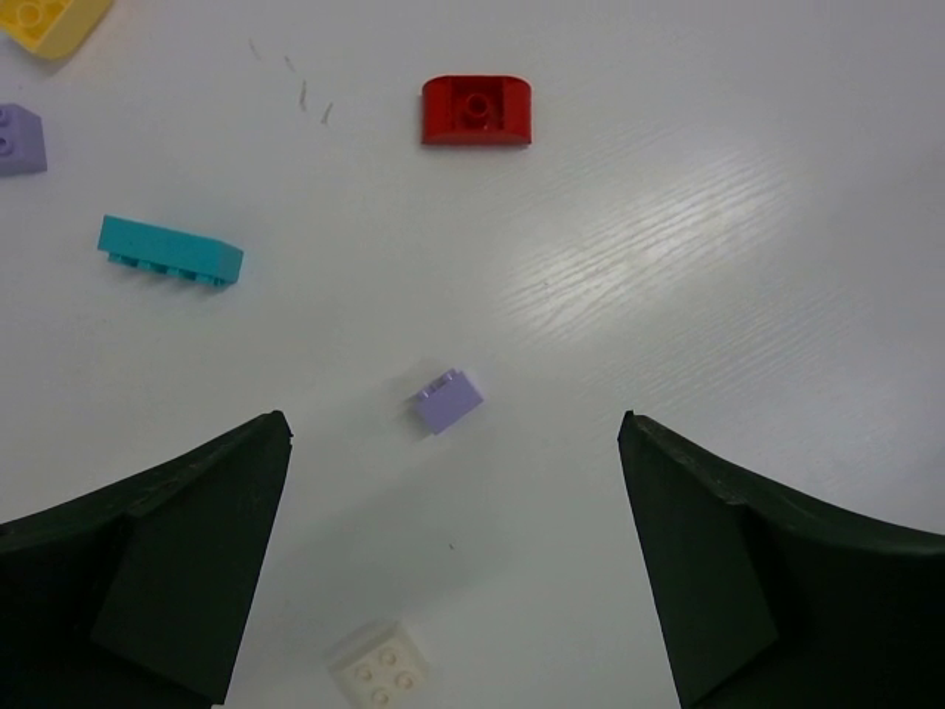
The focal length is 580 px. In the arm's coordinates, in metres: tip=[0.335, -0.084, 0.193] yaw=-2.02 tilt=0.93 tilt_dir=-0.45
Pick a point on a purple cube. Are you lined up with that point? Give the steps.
Purple cube: at (446, 401)
Where the gripper would land if lowered straight down: (466, 409)
Error right in the picture ≈ -0.011 m
Error up in the picture ≈ 0.004 m
Picture right, in the arm's axes = (cos(yaw), sin(yaw)) = (cos(-2.02), sin(-2.02)) = (-0.434, -0.901)
Picture up, in the arm's axes = (-sin(yaw), cos(yaw)) = (0.901, -0.434)
Move = error right * picture right + error up * picture up = -0.011 * (-0.434, -0.901) + 0.004 * (0.901, -0.434) = (0.008, 0.008) m
New position = tip + move = (0.335, -0.084) + (0.008, 0.008) = (0.343, -0.076) m
Length of the move = sqrt(0.008^2 + 0.008^2) = 0.011 m
Lined up (within 0.02 m)? 0.011 < 0.02, so yes
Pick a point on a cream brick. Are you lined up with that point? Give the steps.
Cream brick: at (381, 666)
Where the gripper would land if lowered straight down: (466, 409)
Error right in the picture ≈ -0.049 m
Error up in the picture ≈ -0.142 m
Picture right, in the arm's axes = (cos(yaw), sin(yaw)) = (cos(-2.02), sin(-2.02)) = (-0.434, -0.901)
Picture up, in the arm's axes = (-sin(yaw), cos(yaw)) = (0.901, -0.434)
Move = error right * picture right + error up * picture up = -0.049 * (-0.434, -0.901) + (-0.142) * (0.901, -0.434) = (-0.107, 0.106) m
New position = tip + move = (0.335, -0.084) + (-0.107, 0.106) = (0.228, 0.022) m
Length of the move = sqrt((-0.107)^2 + 0.106^2) = 0.151 m
Lined up (within 0.02 m)? 0.151 >= 0.02, so no
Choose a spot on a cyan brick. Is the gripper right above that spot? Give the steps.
Cyan brick: at (170, 251)
Where the gripper would land if lowered straight down: (466, 409)
Error right in the picture ≈ -0.156 m
Error up in the picture ≈ 0.085 m
Picture right, in the arm's axes = (cos(yaw), sin(yaw)) = (cos(-2.02), sin(-2.02)) = (-0.434, -0.901)
Picture up, in the arm's axes = (-sin(yaw), cos(yaw)) = (0.901, -0.434)
Move = error right * picture right + error up * picture up = -0.156 * (-0.434, -0.901) + 0.085 * (0.901, -0.434) = (0.144, 0.104) m
New position = tip + move = (0.335, -0.084) + (0.144, 0.104) = (0.479, 0.020) m
Length of the move = sqrt(0.144^2 + 0.104^2) = 0.178 m
Lined up (within 0.02 m)? 0.178 >= 0.02, so no
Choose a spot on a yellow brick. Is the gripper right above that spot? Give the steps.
Yellow brick: at (52, 22)
Where the gripper would land if lowered straight down: (466, 409)
Error right in the picture ≈ -0.223 m
Error up in the picture ≈ 0.211 m
Picture right, in the arm's axes = (cos(yaw), sin(yaw)) = (cos(-2.02), sin(-2.02)) = (-0.434, -0.901)
Picture up, in the arm's axes = (-sin(yaw), cos(yaw)) = (0.901, -0.434)
Move = error right * picture right + error up * picture up = -0.223 * (-0.434, -0.901) + 0.211 * (0.901, -0.434) = (0.287, 0.109) m
New position = tip + move = (0.335, -0.084) + (0.287, 0.109) = (0.622, 0.025) m
Length of the move = sqrt(0.287^2 + 0.109^2) = 0.307 m
Lined up (within 0.02 m)? 0.307 >= 0.02, so no
